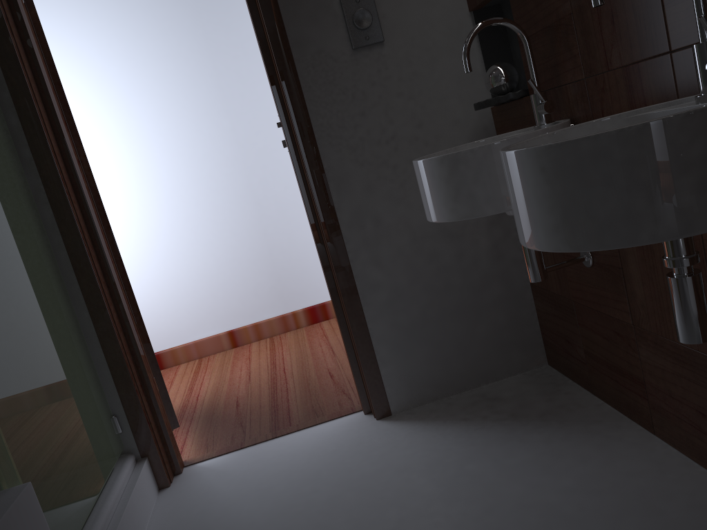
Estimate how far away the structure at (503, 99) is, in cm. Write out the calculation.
Edges: (473, 108), (530, 92)
Actual span ≈ 18.6 cm
Span in pixels = √((530 − 473)² + (108 − 92)²) = 59 px
Focal length ≈ 610 px
Distance from the camera = focal length × actual span ÷ span in pixels = 610 × 18.6 ÷ 59 = 192.3 cm
